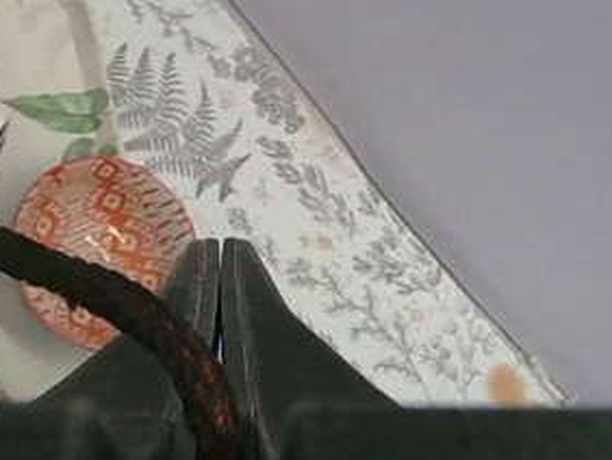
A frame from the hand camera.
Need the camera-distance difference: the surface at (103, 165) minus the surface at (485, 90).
-105 millimeters
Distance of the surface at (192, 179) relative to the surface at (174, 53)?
101 millimeters
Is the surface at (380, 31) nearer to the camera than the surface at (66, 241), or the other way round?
the surface at (66, 241)
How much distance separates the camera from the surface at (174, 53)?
629 millimeters
